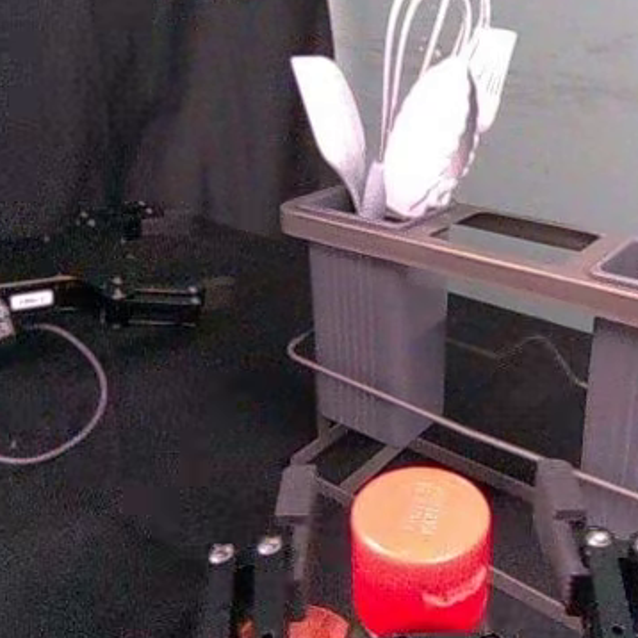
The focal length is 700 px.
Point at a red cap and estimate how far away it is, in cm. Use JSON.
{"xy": [421, 519], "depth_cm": 14.7}
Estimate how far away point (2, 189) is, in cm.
81.8
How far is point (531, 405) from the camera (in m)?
0.466
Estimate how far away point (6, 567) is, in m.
0.344
